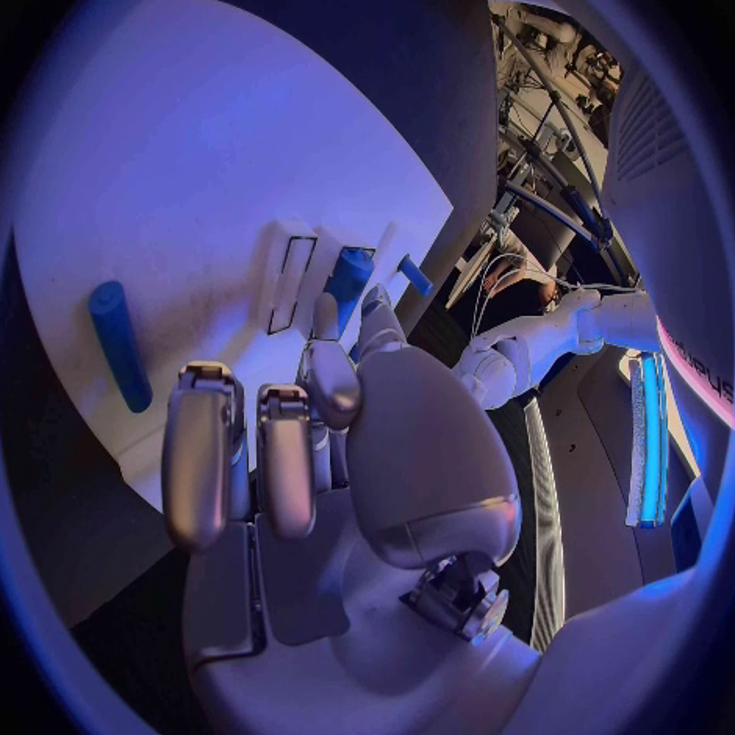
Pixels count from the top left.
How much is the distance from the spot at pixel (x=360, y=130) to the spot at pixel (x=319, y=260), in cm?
Roughly 6.4 cm.
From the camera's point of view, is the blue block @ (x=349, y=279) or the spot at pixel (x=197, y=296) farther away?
The blue block @ (x=349, y=279).
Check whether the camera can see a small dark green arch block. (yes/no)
No.
